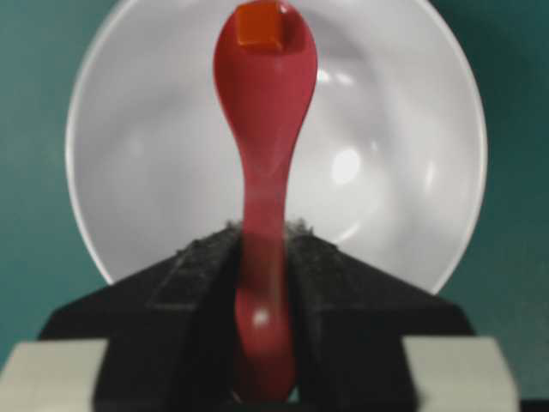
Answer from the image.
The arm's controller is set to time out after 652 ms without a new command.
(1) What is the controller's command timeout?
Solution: 652 ms
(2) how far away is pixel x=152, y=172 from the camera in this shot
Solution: 24.7 cm
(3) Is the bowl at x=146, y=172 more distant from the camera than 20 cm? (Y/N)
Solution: Y
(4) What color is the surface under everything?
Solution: Dark green or teal
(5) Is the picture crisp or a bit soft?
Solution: A bit soft and blurry
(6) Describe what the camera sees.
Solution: A black gripper with pale pads at its outer edges reaches in from the bottom and lines up with a red spoon. A small orange piece rests in the end of the spoon, which is over a round, shiny white or light grey bowl. The bowl sits on a dark green surface.
